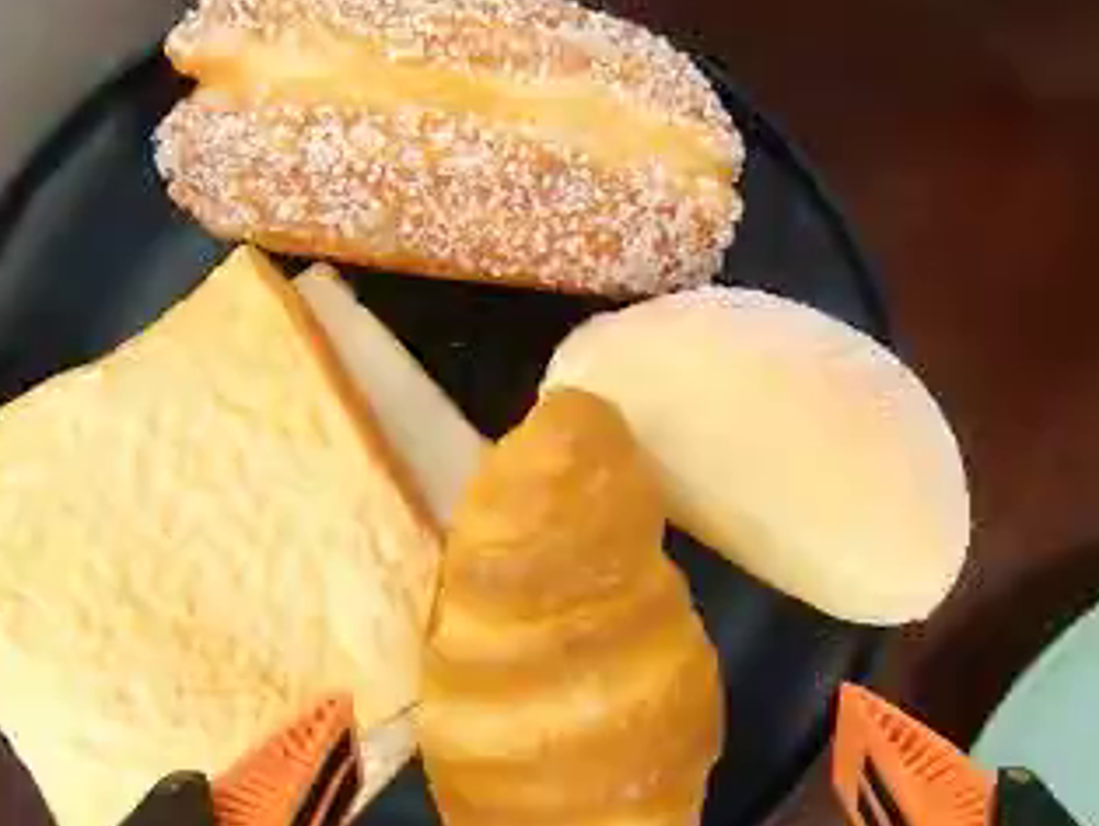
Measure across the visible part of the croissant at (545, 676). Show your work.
Physical size ≈ 6.6 cm
Edge pixels: (425, 653), (723, 712)
Size in the image = √((723 - 425)² + (712 - 653)²) = 304 px
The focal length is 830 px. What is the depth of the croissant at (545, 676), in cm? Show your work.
Depth = focal length · physical size / size in the image = 830 · 6.6 / 304 = 18.0 cm
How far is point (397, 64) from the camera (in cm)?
17.2
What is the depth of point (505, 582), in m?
0.170
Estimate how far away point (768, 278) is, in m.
0.240
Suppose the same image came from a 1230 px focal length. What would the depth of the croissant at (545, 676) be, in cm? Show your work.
Depth = focal length · physical size / size in the image = 1230 · 6.6 / 304 = 26.7 cm
